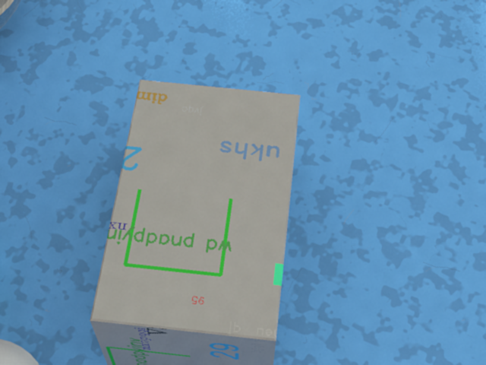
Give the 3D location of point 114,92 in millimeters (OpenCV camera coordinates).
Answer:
(-75, -52, 526)

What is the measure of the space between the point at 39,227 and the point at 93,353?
0.253ft

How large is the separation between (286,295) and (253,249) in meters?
0.066

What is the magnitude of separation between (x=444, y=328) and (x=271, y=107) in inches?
5.56

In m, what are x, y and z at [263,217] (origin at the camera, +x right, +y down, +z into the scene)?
(0.009, 0.016, 0.415)

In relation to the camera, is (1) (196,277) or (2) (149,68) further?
(2) (149,68)

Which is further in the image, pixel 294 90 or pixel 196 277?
pixel 294 90

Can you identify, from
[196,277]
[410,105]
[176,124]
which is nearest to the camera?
[196,277]

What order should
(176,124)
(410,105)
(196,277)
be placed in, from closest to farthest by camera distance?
1. (196,277)
2. (176,124)
3. (410,105)

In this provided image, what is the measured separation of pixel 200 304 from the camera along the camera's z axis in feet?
1.292

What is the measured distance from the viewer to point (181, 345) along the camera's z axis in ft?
1.331

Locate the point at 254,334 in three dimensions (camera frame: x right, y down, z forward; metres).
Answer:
(0.005, 0.065, 0.387)

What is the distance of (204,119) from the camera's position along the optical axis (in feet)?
1.446

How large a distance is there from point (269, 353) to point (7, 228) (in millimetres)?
167

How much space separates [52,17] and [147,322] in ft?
0.789

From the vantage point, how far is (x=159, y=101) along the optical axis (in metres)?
0.446

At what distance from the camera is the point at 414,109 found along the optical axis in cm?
52.1

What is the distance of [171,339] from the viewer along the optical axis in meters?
0.400

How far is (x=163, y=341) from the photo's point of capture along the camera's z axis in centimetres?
40.3

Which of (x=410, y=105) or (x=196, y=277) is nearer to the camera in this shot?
(x=196, y=277)

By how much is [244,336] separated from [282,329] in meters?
0.071

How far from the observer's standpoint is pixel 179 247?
40.7 cm

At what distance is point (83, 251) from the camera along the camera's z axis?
0.476 meters
